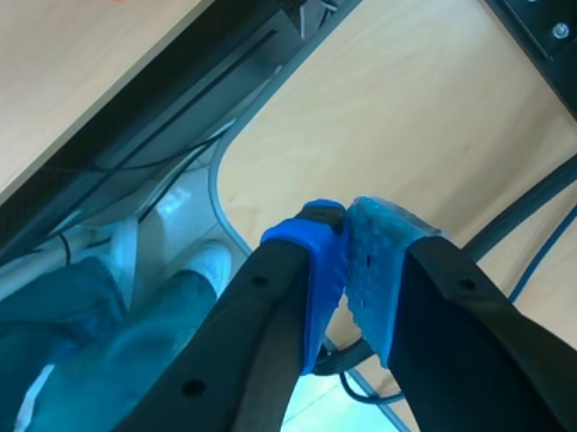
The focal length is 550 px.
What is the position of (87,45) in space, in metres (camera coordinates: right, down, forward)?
(-0.149, -0.127, 0.406)

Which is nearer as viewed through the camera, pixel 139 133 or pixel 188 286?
pixel 139 133

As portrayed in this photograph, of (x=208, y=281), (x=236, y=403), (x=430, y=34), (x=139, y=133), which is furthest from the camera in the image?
(x=208, y=281)

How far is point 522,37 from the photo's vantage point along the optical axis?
354 mm

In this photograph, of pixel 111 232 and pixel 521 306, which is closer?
pixel 521 306

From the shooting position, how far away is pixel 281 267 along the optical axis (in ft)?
0.319

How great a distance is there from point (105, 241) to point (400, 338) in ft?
3.747

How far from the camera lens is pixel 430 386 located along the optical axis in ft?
0.320

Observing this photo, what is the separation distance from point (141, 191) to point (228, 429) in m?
1.168

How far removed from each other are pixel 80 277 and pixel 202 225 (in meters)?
0.271

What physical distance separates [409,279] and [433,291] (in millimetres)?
11

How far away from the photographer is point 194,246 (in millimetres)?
1219

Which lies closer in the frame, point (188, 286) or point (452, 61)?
point (452, 61)

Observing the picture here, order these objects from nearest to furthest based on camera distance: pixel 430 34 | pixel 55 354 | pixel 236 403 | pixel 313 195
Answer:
pixel 236 403
pixel 430 34
pixel 313 195
pixel 55 354

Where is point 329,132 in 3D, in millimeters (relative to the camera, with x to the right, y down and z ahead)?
(29, -59, 388)

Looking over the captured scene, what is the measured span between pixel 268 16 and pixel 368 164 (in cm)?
24.7

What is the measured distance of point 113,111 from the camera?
553 millimetres

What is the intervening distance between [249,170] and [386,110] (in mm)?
106

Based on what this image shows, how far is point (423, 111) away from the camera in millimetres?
379

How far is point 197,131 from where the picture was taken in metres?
0.815

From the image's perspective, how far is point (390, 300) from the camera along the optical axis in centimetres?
11.1

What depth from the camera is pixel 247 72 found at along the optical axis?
2.400 ft

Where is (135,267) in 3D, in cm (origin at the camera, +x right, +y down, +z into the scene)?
(-33.9, 11.4, 123.1)
